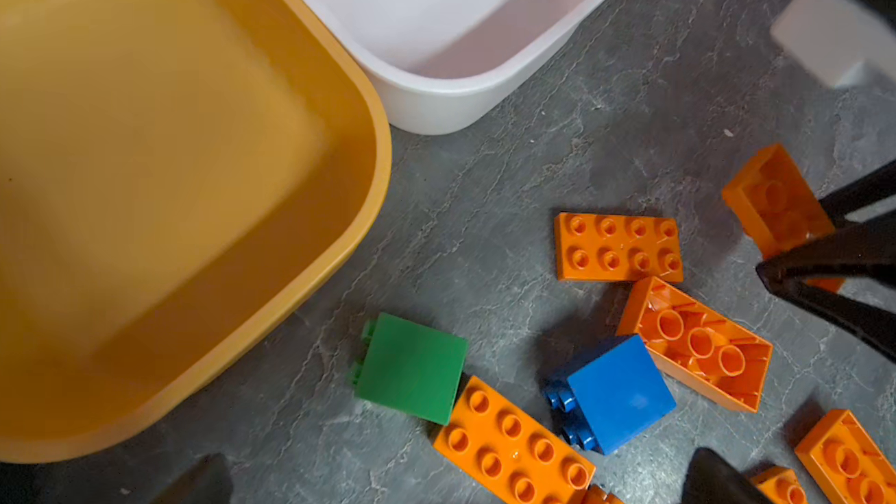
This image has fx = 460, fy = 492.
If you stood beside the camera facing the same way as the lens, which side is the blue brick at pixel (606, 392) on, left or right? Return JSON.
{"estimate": "right"}
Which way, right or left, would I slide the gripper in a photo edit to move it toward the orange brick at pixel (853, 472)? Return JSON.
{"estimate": "right"}
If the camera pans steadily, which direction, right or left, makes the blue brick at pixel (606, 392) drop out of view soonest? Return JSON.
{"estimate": "left"}
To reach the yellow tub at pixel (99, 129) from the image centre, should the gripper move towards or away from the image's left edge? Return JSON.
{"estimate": "towards"}
